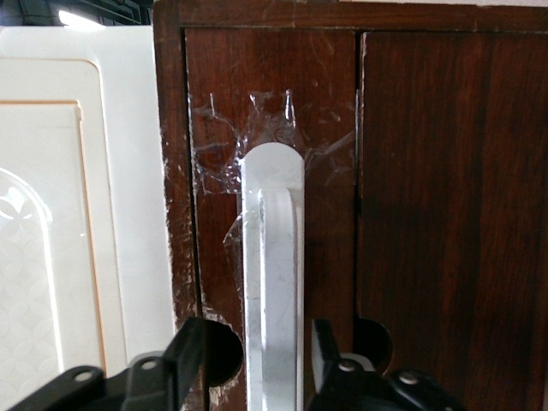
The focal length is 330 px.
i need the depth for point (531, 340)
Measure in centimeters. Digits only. 18.7
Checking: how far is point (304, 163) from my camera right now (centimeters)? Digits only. 16.0
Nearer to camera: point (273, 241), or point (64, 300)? point (273, 241)
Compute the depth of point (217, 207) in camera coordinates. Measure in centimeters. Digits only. 16.2
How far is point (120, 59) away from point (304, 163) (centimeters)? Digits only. 10.1
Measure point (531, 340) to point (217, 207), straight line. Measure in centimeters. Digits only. 19.0
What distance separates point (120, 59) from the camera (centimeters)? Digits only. 15.8
